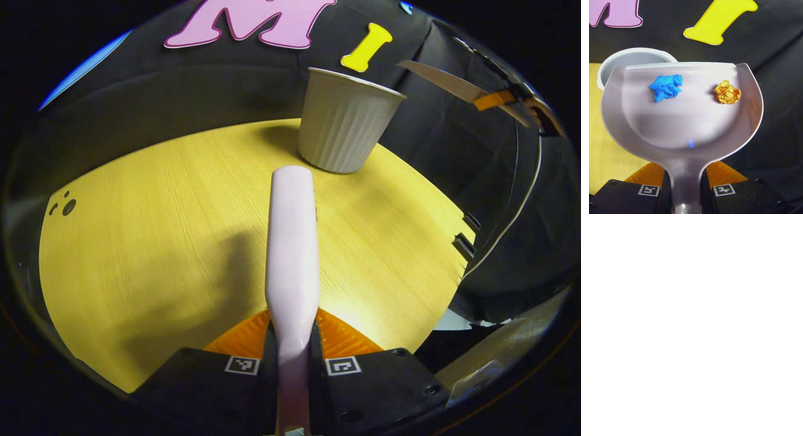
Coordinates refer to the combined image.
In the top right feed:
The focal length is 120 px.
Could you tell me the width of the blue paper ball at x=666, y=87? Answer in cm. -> 4.8
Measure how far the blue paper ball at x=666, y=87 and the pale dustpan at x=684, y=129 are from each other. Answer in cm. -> 7.5
